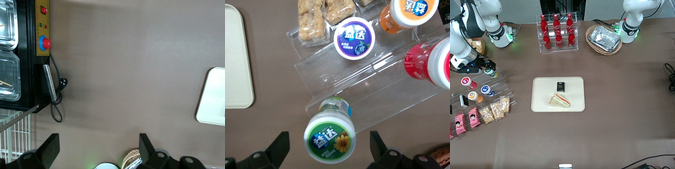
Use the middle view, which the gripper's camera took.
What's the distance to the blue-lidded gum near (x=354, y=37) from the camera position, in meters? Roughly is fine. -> 0.18 meters
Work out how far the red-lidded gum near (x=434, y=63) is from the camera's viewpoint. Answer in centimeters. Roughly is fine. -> 13 centimeters
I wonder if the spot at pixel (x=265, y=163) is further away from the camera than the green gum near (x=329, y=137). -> nope
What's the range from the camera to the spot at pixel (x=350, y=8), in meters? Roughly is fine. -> 0.28 meters
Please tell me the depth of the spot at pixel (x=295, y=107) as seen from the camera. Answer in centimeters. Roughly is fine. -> 39 centimeters
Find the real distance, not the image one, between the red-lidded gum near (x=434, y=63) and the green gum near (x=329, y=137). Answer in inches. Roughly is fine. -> 5 inches
